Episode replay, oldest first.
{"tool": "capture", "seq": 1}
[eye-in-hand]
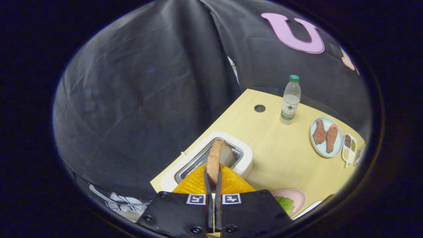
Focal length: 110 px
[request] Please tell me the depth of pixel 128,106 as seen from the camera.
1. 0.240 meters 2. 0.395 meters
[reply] 2. 0.395 meters
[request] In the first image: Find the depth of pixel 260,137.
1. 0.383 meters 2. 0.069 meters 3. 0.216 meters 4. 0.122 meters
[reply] 1. 0.383 meters
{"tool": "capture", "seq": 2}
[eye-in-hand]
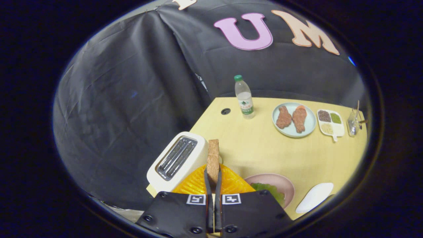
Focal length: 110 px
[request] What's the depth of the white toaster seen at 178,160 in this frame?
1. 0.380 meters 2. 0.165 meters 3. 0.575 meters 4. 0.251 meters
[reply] 4. 0.251 meters
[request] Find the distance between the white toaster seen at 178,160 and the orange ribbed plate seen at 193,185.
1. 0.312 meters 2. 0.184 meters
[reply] 2. 0.184 meters
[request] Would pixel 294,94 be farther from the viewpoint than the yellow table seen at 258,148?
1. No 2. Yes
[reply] 2. Yes
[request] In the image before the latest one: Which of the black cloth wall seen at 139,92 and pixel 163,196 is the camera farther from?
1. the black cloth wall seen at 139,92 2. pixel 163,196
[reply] 1. the black cloth wall seen at 139,92
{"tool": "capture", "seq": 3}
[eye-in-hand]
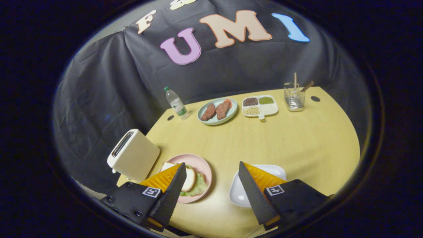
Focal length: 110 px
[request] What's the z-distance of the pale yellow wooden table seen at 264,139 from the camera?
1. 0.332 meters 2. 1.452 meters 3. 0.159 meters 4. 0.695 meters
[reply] 1. 0.332 meters
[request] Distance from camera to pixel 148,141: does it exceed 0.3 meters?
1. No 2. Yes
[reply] 2. Yes
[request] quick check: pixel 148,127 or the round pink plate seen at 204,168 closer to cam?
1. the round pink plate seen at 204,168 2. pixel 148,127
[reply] 1. the round pink plate seen at 204,168
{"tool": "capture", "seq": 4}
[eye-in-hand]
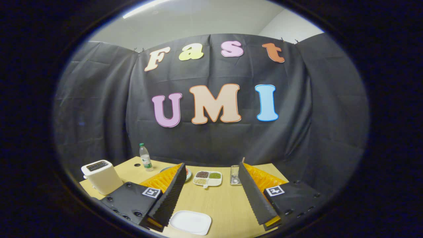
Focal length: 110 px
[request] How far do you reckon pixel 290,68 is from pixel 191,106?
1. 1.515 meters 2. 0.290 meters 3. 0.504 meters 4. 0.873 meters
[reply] 4. 0.873 meters
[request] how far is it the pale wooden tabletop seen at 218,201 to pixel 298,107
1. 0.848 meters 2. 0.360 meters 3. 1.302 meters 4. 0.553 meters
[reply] 1. 0.848 meters
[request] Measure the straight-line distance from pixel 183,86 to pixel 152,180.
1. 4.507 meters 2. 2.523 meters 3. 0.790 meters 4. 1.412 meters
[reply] 3. 0.790 meters
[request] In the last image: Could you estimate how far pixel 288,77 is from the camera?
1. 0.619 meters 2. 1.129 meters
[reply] 1. 0.619 meters
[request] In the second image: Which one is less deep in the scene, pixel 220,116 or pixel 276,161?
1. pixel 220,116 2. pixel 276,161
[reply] 2. pixel 276,161
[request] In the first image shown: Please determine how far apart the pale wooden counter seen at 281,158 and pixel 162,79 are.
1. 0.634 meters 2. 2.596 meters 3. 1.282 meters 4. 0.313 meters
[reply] 1. 0.634 meters
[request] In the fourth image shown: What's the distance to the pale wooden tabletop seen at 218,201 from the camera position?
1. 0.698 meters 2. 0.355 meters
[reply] 2. 0.355 meters
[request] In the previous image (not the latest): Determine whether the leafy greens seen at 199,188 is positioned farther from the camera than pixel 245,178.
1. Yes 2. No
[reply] 1. Yes
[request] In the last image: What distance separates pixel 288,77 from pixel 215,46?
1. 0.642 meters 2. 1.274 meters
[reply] 1. 0.642 meters
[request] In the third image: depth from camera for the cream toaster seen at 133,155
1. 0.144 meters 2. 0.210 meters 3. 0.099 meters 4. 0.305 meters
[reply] 4. 0.305 meters
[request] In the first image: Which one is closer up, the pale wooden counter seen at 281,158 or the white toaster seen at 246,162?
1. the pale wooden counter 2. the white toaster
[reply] 2. the white toaster
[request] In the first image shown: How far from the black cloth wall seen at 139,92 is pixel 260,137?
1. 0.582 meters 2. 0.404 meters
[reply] 1. 0.582 meters
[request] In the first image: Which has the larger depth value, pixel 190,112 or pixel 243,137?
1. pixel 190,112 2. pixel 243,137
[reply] 1. pixel 190,112
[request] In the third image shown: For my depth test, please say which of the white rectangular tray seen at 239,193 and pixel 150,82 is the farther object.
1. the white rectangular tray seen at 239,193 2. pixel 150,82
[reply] 2. pixel 150,82
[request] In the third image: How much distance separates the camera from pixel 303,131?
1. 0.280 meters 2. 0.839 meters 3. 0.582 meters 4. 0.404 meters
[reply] 1. 0.280 meters
